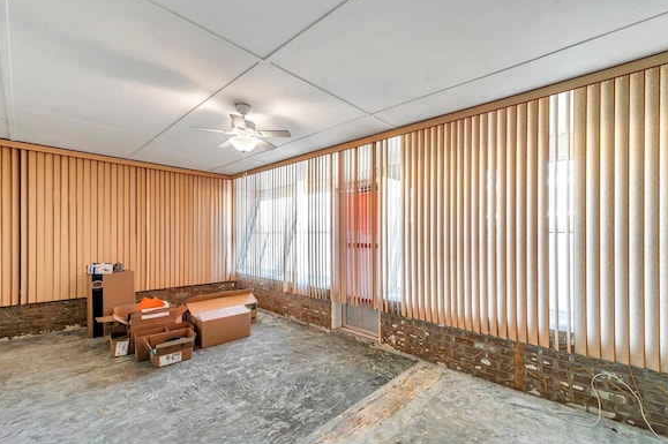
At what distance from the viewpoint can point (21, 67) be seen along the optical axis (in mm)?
2299

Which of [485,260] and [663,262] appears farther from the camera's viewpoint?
[485,260]

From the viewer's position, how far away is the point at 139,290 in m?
5.02

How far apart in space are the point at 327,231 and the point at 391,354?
1884mm

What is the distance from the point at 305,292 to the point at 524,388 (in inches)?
120

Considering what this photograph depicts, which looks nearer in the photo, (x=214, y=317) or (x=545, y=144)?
(x=545, y=144)

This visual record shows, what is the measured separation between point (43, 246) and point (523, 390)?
6.20 m

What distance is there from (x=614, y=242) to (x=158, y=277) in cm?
609

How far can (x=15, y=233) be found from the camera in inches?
164

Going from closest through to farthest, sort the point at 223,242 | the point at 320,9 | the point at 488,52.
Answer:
the point at 320,9, the point at 488,52, the point at 223,242

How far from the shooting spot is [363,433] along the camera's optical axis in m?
2.03

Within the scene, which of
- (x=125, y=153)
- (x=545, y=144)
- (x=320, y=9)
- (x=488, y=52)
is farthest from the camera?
(x=125, y=153)

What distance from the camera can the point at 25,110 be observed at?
10.1 ft

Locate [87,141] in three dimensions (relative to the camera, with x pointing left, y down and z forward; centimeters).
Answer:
(326, -106, 406)

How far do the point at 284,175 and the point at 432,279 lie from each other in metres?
3.12

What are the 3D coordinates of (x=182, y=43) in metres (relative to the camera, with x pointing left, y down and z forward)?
(0.96, -1.14, 1.96)

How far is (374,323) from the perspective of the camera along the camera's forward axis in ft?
13.1

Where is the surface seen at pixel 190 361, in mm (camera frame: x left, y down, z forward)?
(1586, 1568, 3281)

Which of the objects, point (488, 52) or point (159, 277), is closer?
point (488, 52)

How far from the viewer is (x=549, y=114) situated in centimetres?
243

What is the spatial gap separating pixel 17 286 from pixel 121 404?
308 centimetres

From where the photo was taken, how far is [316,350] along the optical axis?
3563mm

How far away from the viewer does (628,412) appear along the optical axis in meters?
2.05
